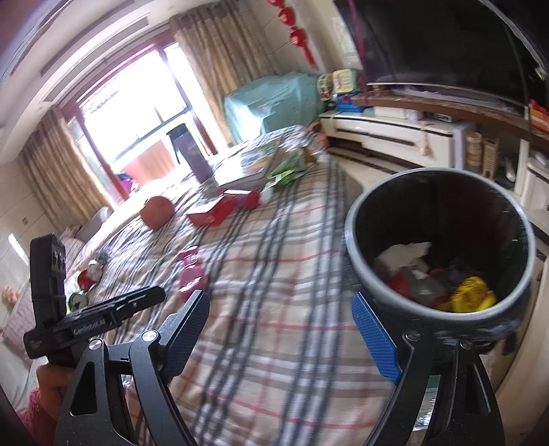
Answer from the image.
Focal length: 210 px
i need the depth for the blurred pink hairbrush at (190, 274)
Answer in cm. 25.1 cm
i need the depth for the spot at (379, 230)
Answer in cm. 22.7 cm
i need the depth for the spot at (362, 182)
Answer in cm. 116.3 cm
i need the depth for the trash bin at (349, 240)
Answer in cm. 18.0 cm
i need the depth for the spot at (168, 271)
Answer in cm. 30.1 cm
